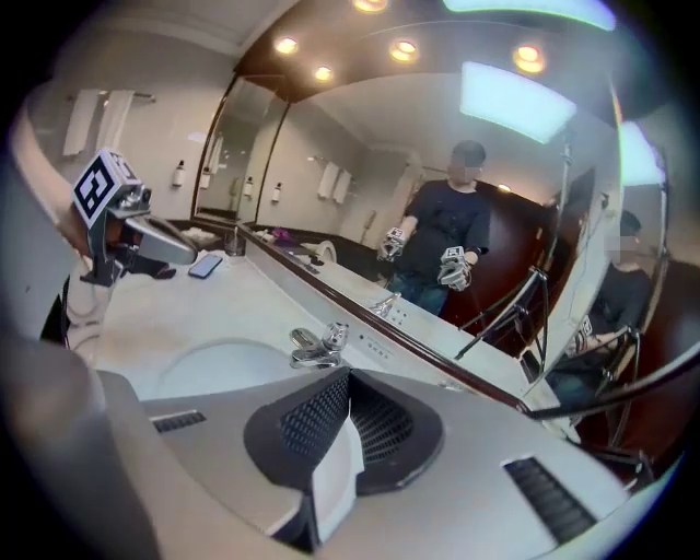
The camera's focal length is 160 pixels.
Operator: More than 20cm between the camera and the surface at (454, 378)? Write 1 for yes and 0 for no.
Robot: 1
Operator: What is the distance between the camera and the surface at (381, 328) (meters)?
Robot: 0.39m
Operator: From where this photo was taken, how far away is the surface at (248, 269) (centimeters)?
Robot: 69cm
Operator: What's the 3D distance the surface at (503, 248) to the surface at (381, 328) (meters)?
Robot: 1.32m
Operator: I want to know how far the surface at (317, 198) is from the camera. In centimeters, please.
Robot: 159cm
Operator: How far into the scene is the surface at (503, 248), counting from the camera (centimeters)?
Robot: 100cm
